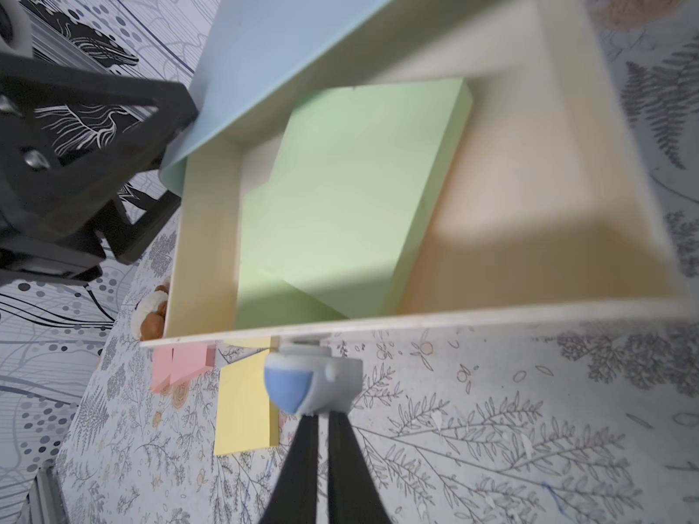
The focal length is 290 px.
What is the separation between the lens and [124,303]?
0.564m

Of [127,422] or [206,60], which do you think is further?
[127,422]

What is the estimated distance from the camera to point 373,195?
0.116 metres

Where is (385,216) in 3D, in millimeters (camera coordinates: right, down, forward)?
(13, -16, 111)

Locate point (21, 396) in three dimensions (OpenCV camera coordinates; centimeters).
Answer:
(-63.4, 24.2, 50.8)

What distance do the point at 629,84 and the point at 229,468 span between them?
0.404 meters

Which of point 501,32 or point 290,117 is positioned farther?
point 290,117

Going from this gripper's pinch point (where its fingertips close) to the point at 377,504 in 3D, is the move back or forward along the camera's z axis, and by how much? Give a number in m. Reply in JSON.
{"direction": "back", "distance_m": 0.034}

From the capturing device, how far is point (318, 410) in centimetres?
8.3

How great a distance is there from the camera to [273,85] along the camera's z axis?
3.88 inches

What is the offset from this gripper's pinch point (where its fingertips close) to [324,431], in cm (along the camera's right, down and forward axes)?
(-1.2, 7.1, 13.1)

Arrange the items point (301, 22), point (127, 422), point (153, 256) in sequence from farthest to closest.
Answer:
point (153, 256) > point (127, 422) > point (301, 22)

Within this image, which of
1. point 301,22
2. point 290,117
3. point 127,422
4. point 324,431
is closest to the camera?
point 301,22

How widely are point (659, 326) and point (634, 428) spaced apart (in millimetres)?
45

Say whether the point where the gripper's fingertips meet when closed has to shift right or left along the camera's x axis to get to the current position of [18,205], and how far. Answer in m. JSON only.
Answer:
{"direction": "left", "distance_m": 0.104}

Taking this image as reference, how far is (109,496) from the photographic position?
36.1 centimetres

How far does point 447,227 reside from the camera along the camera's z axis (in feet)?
0.357

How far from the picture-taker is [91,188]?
0.104 meters

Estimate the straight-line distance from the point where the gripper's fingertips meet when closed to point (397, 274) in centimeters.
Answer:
5.4

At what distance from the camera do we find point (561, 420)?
0.158 m

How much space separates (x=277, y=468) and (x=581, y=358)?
22.5 centimetres

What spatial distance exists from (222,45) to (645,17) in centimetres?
26.0

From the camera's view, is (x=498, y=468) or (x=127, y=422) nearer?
(x=498, y=468)

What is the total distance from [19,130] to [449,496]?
255mm

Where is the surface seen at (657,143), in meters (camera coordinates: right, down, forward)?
(0.167, -0.060, 0.177)

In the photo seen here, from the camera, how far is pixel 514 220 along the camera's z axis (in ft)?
0.310

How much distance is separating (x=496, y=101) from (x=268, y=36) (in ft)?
0.293
